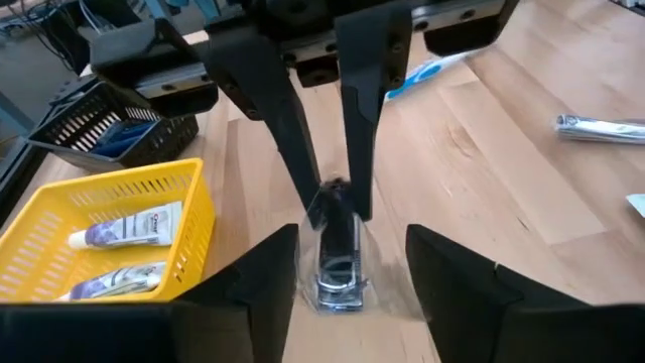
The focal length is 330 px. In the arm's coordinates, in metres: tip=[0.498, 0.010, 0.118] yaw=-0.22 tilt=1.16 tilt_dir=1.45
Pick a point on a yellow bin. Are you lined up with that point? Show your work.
Yellow bin: pixel (43, 267)
Where the gripper would land if lowered vertically: (362, 267)
Offset right in the picture ≈ -0.260 m
Offset up in the picture ≈ 0.073 m
Picture right, in the arm's axes = (cos(yaw), sin(yaw)) = (cos(-0.22), sin(-0.22)) = (0.976, -0.218)
Picture up, in the arm's axes = (-sin(yaw), cos(yaw)) = (0.218, 0.976)
Move = offset right × picture right + offset up × picture up = -0.260 × (0.976, -0.218) + 0.073 × (0.218, 0.976) = (-0.238, 0.128) m
New position = tip + move = (0.498, 0.010) + (-0.238, 0.128) = (0.260, 0.138) m
Length of the move = √((-0.238)² + 0.128²) = 0.270 m
Lined up (within 0.02 m)? 0.270 ≥ 0.02, so no
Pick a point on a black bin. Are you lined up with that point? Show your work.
Black bin: pixel (68, 134)
Where the gripper would land if lowered vertically: (362, 267)
Offset right in the picture ≈ -0.326 m
Offset up in the picture ≈ 0.240 m
Picture right, in the arm's axes = (cos(yaw), sin(yaw)) = (cos(-0.22), sin(-0.22)) = (0.976, -0.218)
Picture up, in the arm's axes = (-sin(yaw), cos(yaw)) = (0.218, 0.976)
Move = offset right × picture right + offset up × picture up = -0.326 × (0.976, -0.218) + 0.240 × (0.218, 0.976) = (-0.266, 0.305) m
New position = tip + move = (0.498, 0.010) + (-0.266, 0.305) = (0.232, 0.315) m
Length of the move = √((-0.266)² + 0.305²) = 0.405 m
Lined up (within 0.02 m)? 0.405 ≥ 0.02, so no
